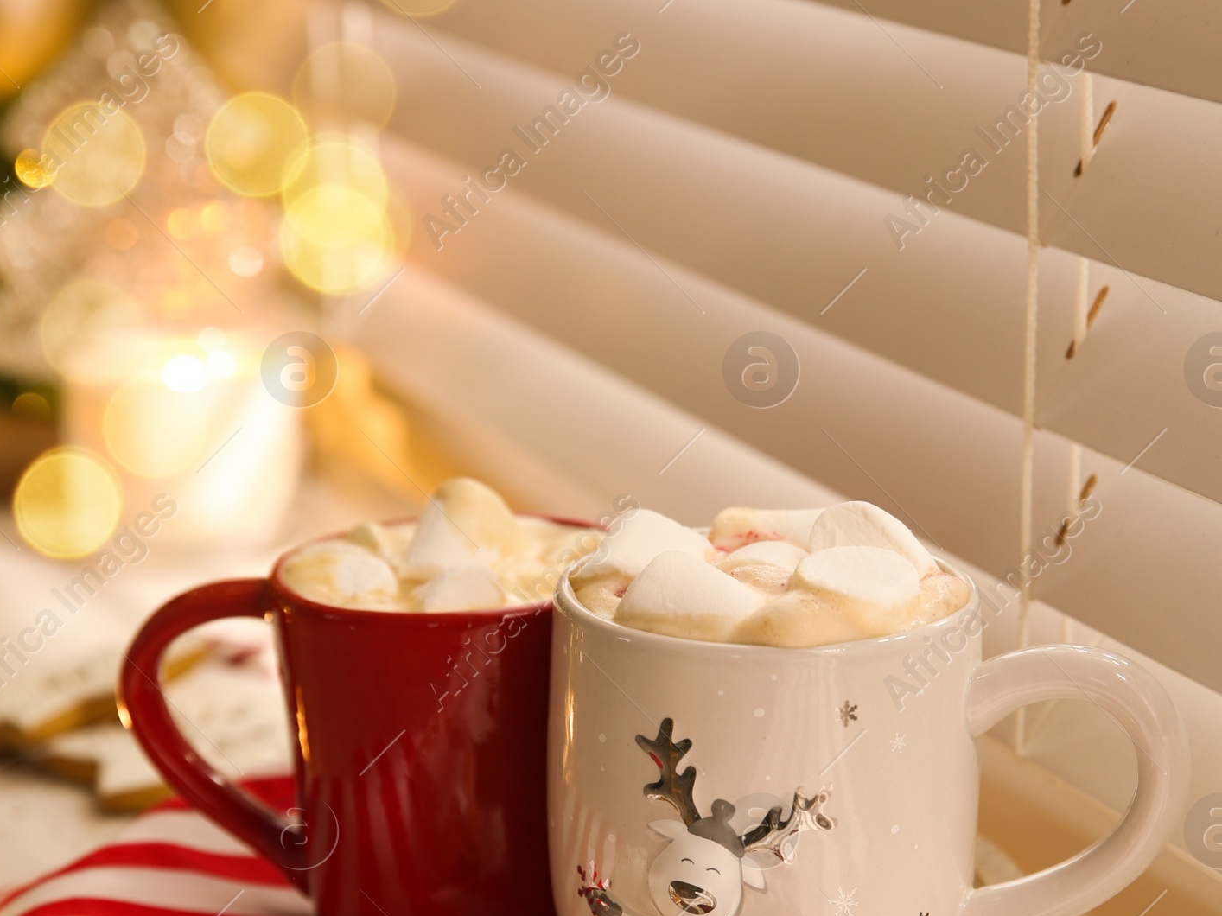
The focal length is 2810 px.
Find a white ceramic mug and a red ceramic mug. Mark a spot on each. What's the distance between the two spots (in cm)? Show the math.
White ceramic mug: pixel (804, 830), depth ≈ 52.4 cm
Red ceramic mug: pixel (389, 775), depth ≈ 58.2 cm
Difference across the image ≈ 8.0 cm
Depth difference = 58.2 − 52.4 = 5.8 cm
Distance = √(difference across the image² + depth difference²) = √(8.0² + 5.8²) = 9.9 cm
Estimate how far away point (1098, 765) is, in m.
0.63
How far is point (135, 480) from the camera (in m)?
0.89
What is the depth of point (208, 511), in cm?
88.9
